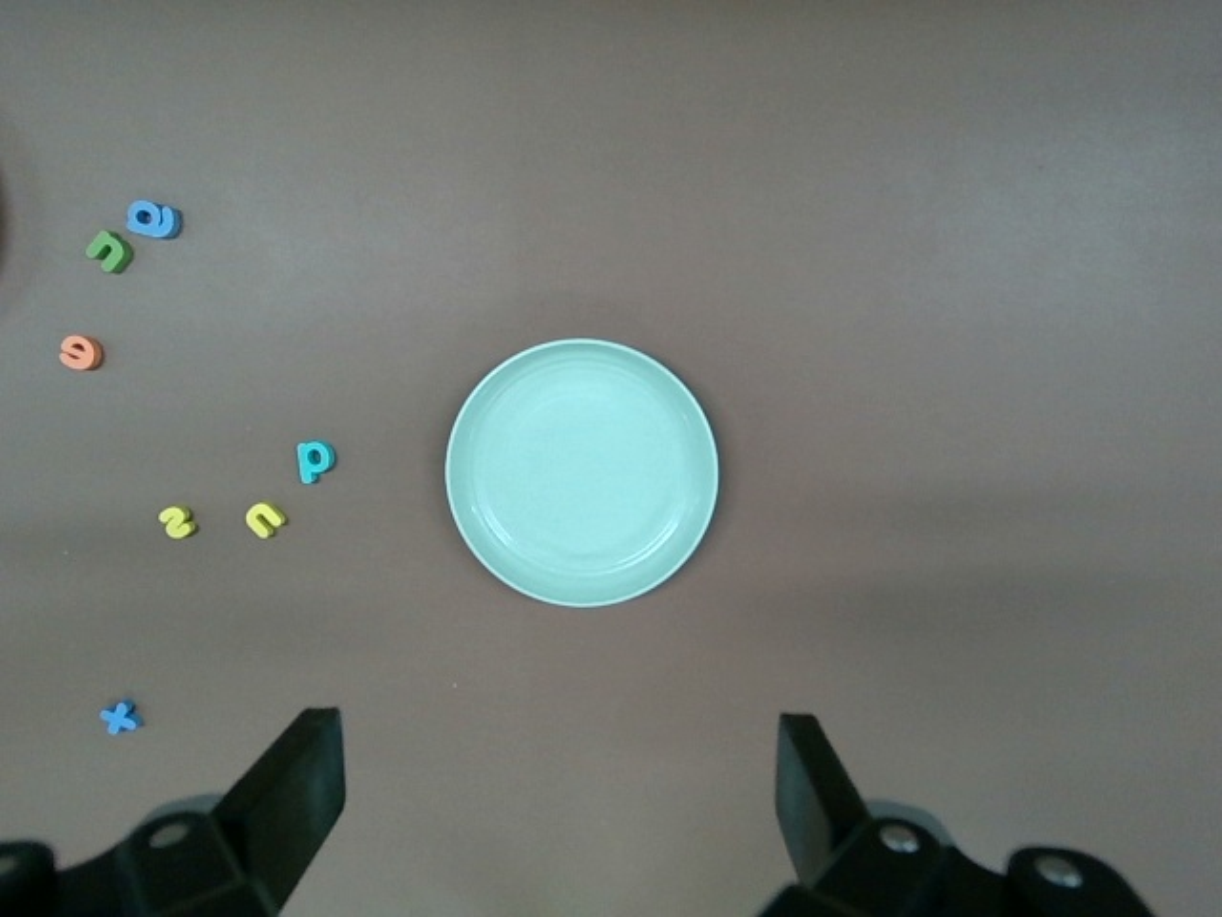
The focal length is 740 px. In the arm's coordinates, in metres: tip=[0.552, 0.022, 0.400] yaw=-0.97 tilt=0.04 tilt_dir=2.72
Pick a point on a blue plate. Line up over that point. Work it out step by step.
Blue plate: at (583, 449)
Where the gripper would land: (614, 469)
Gap right in the picture ≈ -0.023 m
Gap up in the picture ≈ 0.014 m
Picture right, in the arm's axes = (cos(yaw), sin(yaw)) = (cos(-0.97), sin(-0.97)) = (0.565, -0.825)
Picture up, in the arm's axes = (-sin(yaw), cos(yaw)) = (0.825, 0.565)
Move = gap right × picture right + gap up × picture up = -0.023 × (0.565, -0.825) + 0.014 × (0.825, 0.565) = (-0.001, 0.027) m
Target = tip + move = (0.552, 0.022) + (-0.001, 0.027) = (0.551, 0.049) m
Distance to move = √((-0.001)² + 0.027²) = 0.027 m
Already lined up (within 0.02 m)? 0.027 ≥ 0.02, so no
